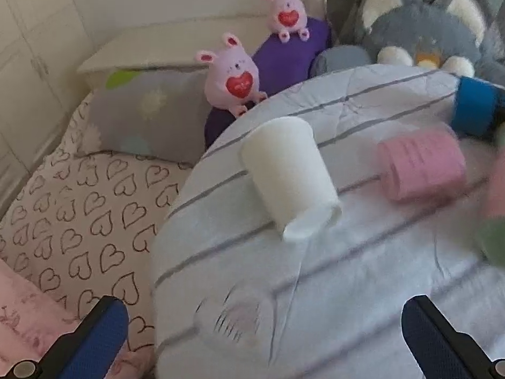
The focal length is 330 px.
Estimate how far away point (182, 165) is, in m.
0.988
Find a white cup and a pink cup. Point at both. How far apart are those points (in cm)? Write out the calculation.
White cup: pixel (289, 178), depth ≈ 25.3 cm
Pink cup: pixel (423, 162), depth ≈ 25.0 cm
Difference in the image plane ≈ 11.3 cm
Depth difference = 25.3 − 25.0 = 0.3 cm
Total distance = √(difference in the image plane² + depth difference²) = √(11.3² + 0.3²) = 11.3 cm
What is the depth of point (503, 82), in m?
0.647
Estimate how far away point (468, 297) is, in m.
0.219
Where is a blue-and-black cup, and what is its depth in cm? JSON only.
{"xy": [493, 108], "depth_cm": 27.8}
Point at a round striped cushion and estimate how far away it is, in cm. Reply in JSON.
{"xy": [324, 307], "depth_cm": 23.7}
